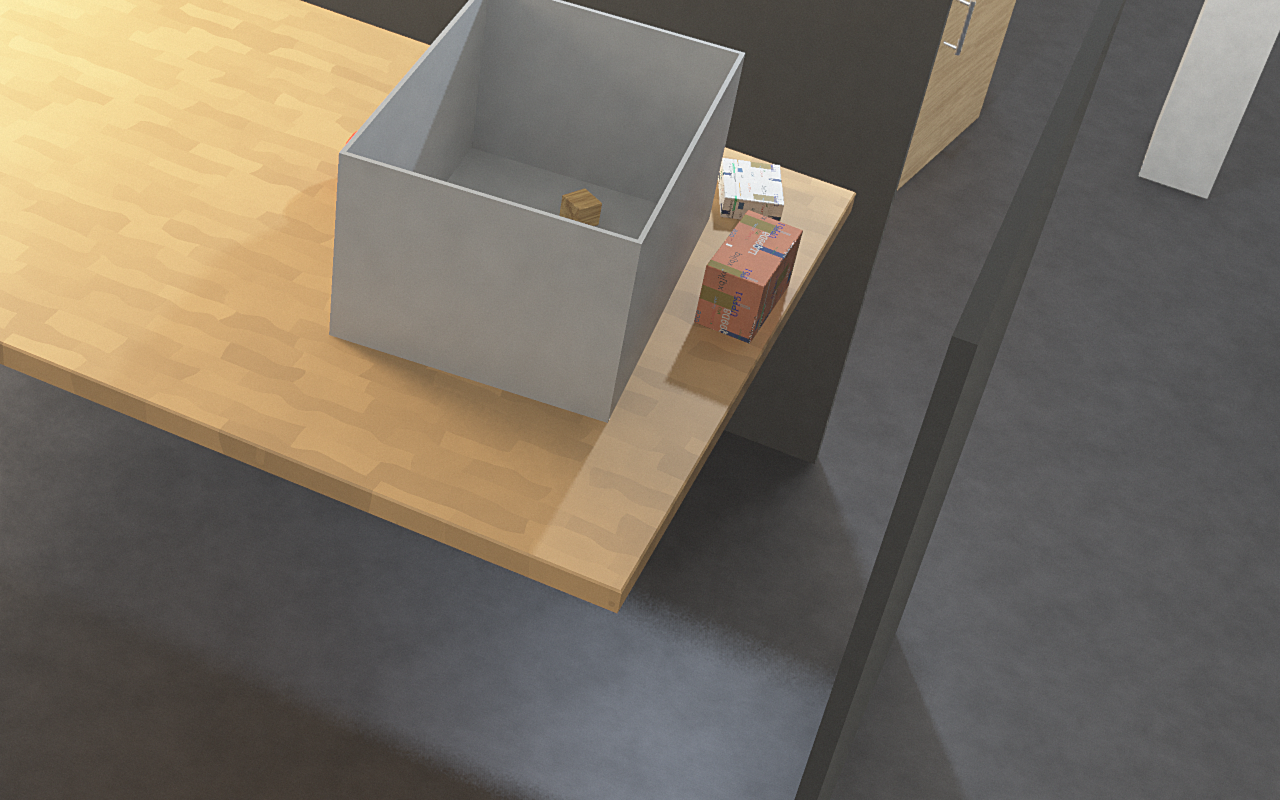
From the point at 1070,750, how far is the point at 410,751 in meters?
0.905

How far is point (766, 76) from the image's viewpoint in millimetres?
2478

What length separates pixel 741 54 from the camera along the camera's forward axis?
194.2cm

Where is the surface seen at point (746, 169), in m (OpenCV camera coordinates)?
(0.127, -0.274, 2.126)

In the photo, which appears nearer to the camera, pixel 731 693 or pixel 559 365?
pixel 559 365

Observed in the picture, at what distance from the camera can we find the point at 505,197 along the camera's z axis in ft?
6.725

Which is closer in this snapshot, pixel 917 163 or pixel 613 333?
pixel 613 333

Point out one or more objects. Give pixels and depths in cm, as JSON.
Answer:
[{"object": "cube", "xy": [581, 207], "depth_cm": 200.1}]

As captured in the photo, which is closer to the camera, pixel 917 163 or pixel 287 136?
pixel 287 136

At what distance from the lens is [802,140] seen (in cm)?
251.4

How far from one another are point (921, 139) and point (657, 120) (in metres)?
1.553

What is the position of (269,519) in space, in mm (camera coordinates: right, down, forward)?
(-531, 171, 2564)

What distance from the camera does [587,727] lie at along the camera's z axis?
7.761 feet

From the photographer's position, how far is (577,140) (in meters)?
2.068

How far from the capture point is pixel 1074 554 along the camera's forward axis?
2.772 m

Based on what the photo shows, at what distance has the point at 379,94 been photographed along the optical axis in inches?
85.87

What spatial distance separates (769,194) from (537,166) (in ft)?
0.901

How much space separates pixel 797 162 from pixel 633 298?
0.904 metres
